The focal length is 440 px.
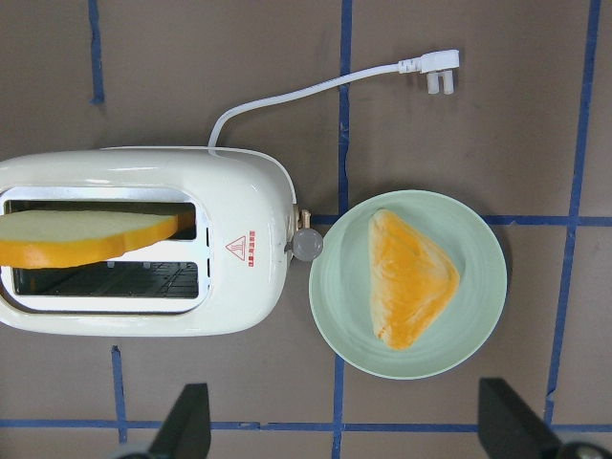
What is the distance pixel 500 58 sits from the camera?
0.425 m

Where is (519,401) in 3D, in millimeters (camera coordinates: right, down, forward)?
(61, 49, 128)

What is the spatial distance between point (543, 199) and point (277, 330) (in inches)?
12.04

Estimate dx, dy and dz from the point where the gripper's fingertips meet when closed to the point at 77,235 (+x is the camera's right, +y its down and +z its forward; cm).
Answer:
(-14.1, -5.4, 8.9)

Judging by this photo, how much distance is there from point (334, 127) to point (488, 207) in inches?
6.91

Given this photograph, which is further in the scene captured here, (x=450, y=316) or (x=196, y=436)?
(x=450, y=316)

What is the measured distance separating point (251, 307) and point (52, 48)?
0.332 metres

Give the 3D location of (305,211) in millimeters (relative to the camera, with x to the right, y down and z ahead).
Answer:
(-2, -16, 410)

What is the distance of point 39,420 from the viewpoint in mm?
503

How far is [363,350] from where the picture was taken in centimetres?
47.0

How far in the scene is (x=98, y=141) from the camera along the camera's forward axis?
1.455ft

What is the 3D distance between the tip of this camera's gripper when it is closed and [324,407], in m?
0.364

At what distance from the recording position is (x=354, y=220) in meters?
0.441

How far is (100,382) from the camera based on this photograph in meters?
0.493

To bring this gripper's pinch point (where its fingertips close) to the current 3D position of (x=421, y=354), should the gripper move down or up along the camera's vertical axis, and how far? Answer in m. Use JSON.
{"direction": "down", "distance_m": 0.075}

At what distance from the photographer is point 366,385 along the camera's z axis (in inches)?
19.29

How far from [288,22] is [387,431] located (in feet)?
1.458

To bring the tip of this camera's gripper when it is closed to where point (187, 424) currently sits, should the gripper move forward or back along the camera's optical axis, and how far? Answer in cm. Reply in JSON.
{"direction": "back", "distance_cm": 4.0}

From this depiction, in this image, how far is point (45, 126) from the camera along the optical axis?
0.442m

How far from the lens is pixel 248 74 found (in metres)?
0.430

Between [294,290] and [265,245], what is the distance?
0.181m

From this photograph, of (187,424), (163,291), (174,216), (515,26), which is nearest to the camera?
(187,424)

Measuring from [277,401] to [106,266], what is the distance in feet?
0.794

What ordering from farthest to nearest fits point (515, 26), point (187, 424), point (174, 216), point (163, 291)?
1. point (515, 26)
2. point (163, 291)
3. point (174, 216)
4. point (187, 424)

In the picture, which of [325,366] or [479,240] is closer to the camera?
[479,240]

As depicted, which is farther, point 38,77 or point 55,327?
point 38,77

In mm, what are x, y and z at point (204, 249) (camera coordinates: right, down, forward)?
(-71, 13, 303)
